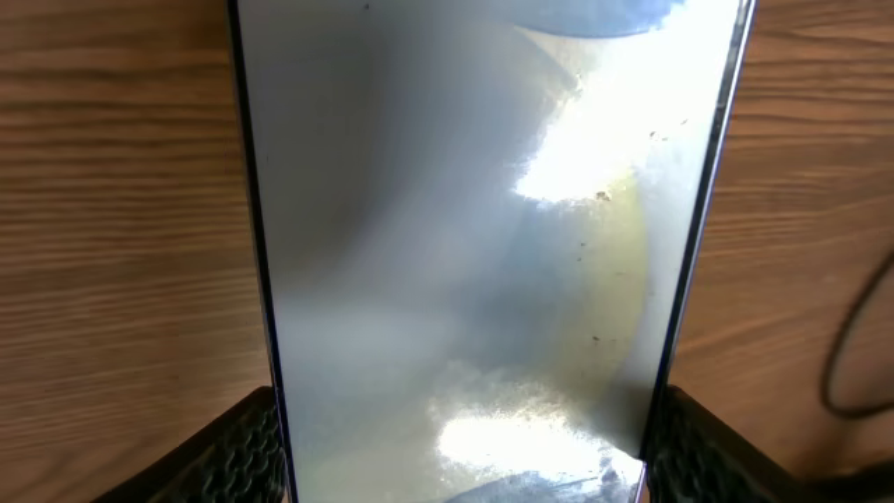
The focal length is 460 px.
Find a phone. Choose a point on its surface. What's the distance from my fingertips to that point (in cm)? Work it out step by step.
Where the fingertips would meet: at (443, 413), depth ≈ 9.5 cm
Phone: at (482, 137), depth ≈ 7.2 cm
Forward = object depth − fingertip depth = 7.2 − 9.5 = -2.3 cm
Right of the fingertips ≈ 0.6 cm
Down from the fingertips ≈ -5.2 cm
Distance = √(forward² + right² + down²) = √((-2.3)² + 0.6² + (-5.2)²) = 5.7 cm
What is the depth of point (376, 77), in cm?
6.8
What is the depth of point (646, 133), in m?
0.072
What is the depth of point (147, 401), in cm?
20.5
